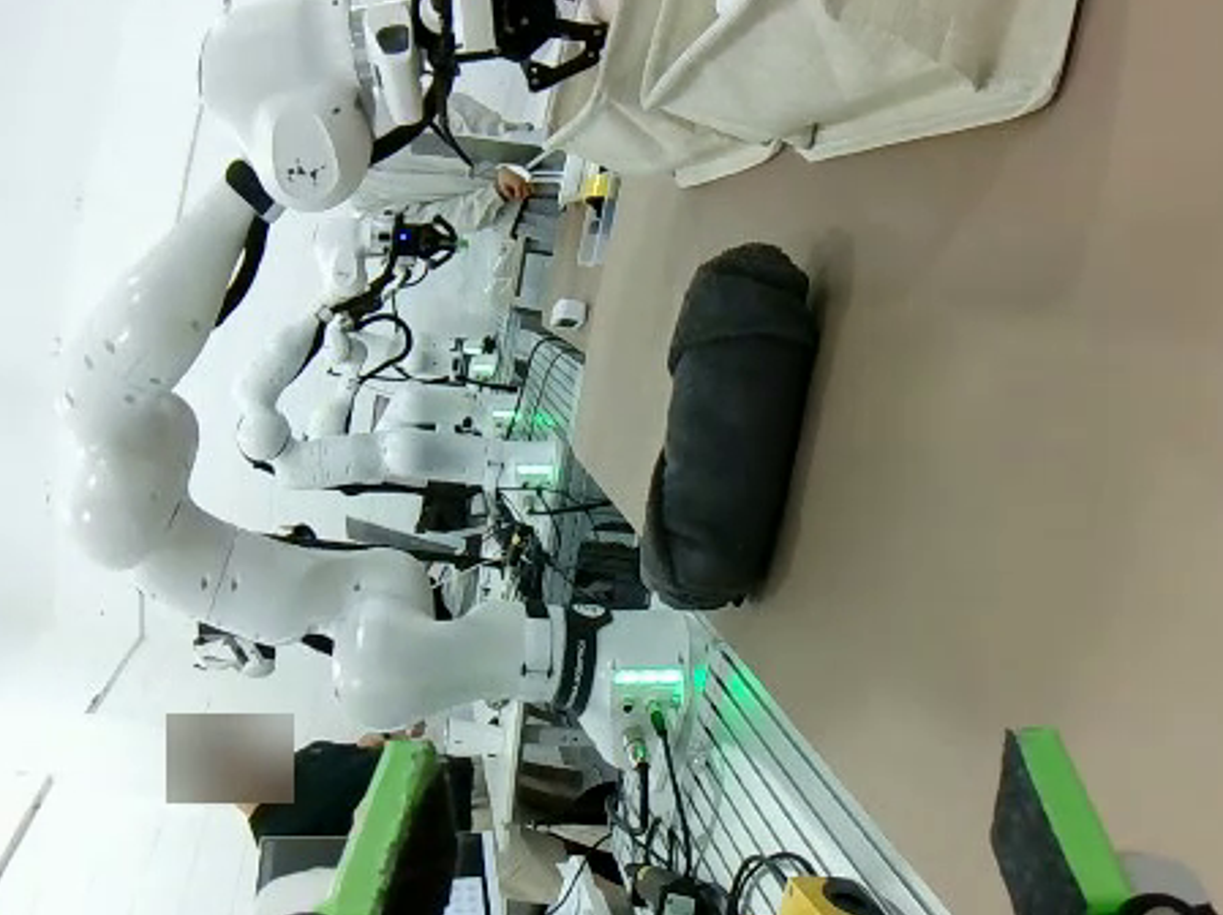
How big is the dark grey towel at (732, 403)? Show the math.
Real size ≈ 21.6 cm
Opposite edges: (691, 609), (764, 246)
Size in the image = √((764 - 691)² + (609 - 246)²) = 370 px
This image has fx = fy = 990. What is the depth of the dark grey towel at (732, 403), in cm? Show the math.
Depth = focal length × real size / size in the image = 990 × 21.6 / 370 = 57.8 cm
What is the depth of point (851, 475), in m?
0.507
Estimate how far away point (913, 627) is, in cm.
43.0
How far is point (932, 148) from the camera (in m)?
0.466
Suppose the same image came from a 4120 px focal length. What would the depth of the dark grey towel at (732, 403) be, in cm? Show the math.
Depth = focal length × real size / size in the image = 4120 × 21.6 / 370 = 240.5 cm
